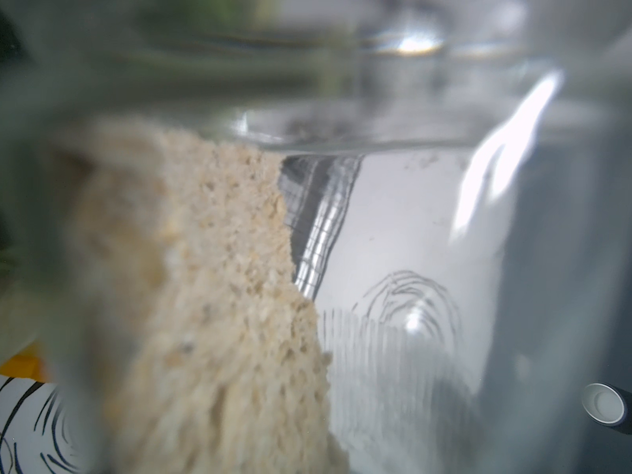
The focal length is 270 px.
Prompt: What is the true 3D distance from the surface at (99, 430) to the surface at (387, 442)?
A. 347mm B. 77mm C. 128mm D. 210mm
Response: B

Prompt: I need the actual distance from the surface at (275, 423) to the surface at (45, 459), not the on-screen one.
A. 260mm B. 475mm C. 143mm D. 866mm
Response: B

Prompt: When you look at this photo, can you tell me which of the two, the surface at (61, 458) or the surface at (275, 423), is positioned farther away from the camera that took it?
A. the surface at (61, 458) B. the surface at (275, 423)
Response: A

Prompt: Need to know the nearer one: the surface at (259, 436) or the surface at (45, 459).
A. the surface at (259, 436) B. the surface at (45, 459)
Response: A

